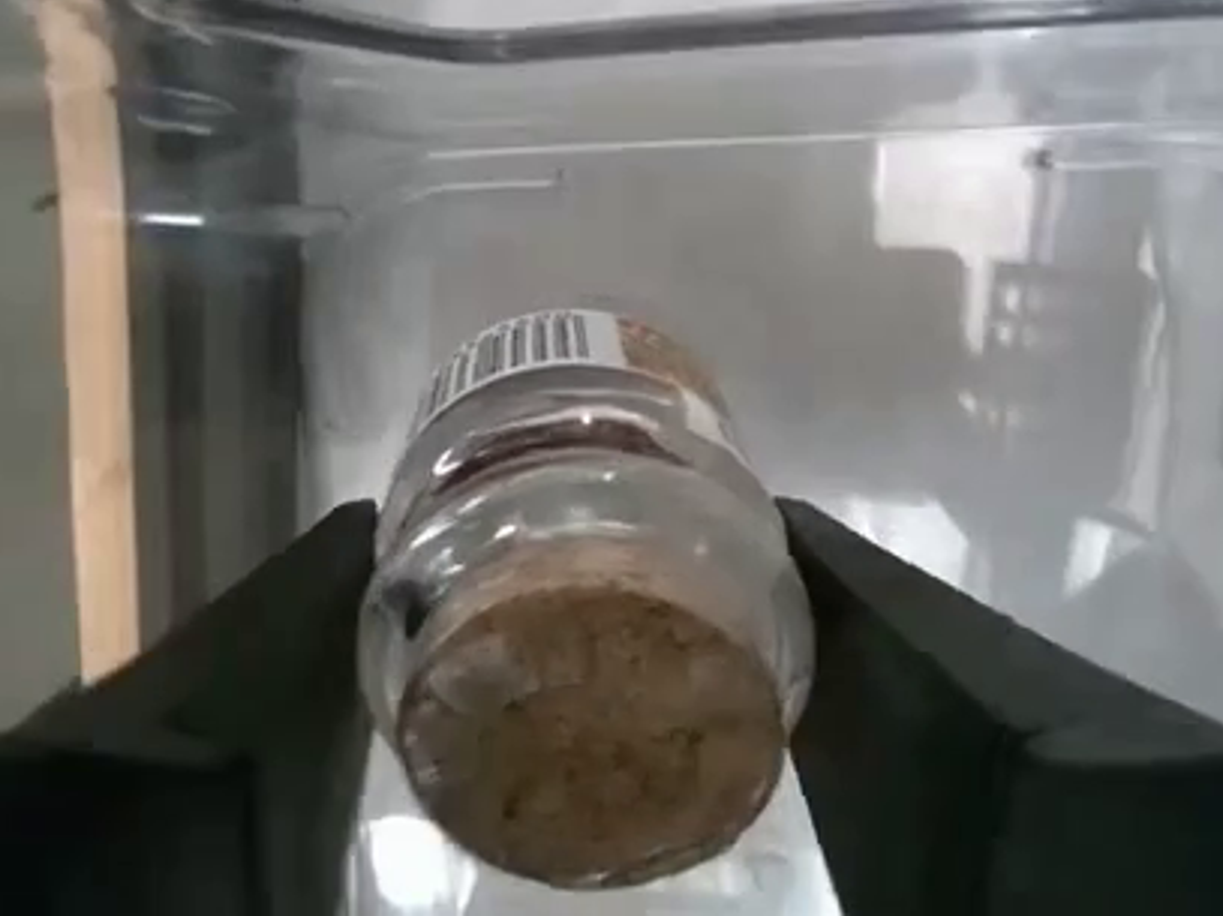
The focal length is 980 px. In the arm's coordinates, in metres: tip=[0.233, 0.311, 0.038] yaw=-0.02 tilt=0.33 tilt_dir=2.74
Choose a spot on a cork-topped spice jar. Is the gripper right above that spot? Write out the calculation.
Cork-topped spice jar: pixel (587, 617)
Going straight down, the gripper lands at: (574, 553)
Offset right in the picture ≈ 0.009 m
Offset up in the picture ≈ 0.012 m (measured parallel to the ground, though from here the point appears below the landing spot)
Picture right, in the arm's axes = (cos(yaw), sin(yaw)) = (cos(-0.02), sin(-0.02)) = (1.000, -0.020)
Picture up, in the arm's axes = (-sin(yaw), cos(yaw)) = (0.020, 1.000)
Move = offset right · picture right + offset up · picture up = 0.009 · (1.000, -0.020) + 0.012 · (0.020, 1.000) = (0.009, 0.012) m
Goal = tip + move = (0.233, 0.311) + (0.009, 0.012) = (0.242, 0.323) m
Distance to move = √(0.009² + 0.012²) = 0.015 m
Lined up (within 0.02 m)? 0.015 < 0.02, so yes
